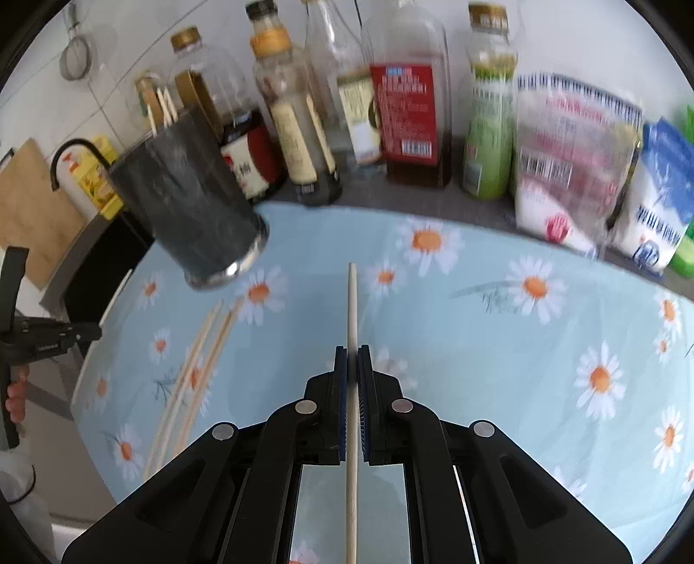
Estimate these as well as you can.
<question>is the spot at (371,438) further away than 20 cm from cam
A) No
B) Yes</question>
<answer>A) No</answer>
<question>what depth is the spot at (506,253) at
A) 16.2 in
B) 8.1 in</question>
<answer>B) 8.1 in</answer>
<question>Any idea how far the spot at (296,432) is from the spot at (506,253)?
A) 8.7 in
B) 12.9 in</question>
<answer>A) 8.7 in</answer>
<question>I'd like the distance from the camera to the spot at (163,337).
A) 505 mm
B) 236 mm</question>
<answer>B) 236 mm</answer>
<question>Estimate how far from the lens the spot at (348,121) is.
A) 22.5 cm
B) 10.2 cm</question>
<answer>A) 22.5 cm</answer>
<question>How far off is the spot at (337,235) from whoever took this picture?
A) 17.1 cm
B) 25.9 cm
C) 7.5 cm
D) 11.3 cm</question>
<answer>B) 25.9 cm</answer>
